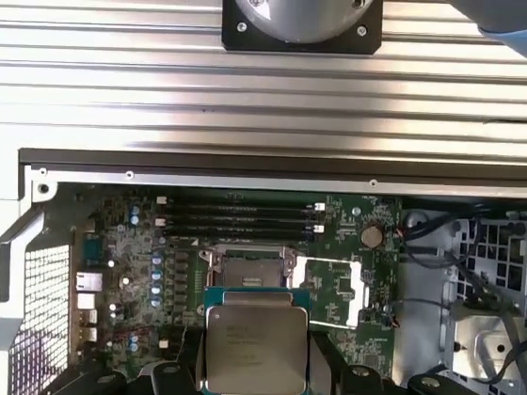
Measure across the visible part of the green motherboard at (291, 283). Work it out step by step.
Actual size ≈ 28.5 cm
Edges: (103, 283), (396, 283)
Size in pixels = 396 - 103 = 293 px
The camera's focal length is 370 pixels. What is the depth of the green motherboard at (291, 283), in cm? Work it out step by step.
Depth = focal length * actual size / size in pixels = 370 * 28.5 / 293 = 36.0 cm
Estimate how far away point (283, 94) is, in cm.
21.8
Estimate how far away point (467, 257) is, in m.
0.358
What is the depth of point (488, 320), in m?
0.282
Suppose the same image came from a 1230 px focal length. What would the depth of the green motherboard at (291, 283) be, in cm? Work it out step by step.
Depth = focal length * actual size / size in pixels = 1230 * 28.5 / 293 = 119.6 cm
